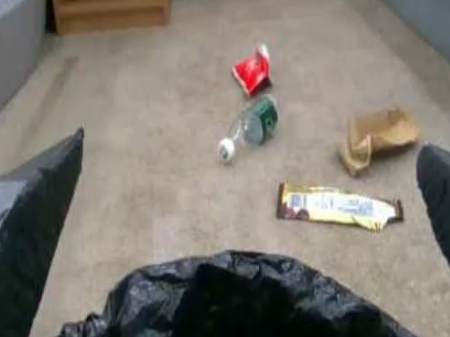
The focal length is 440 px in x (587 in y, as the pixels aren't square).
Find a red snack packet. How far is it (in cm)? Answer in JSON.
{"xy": [253, 72], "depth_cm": 111.6}
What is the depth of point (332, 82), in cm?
115.0
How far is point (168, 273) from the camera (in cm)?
24.8
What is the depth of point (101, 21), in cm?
156.7
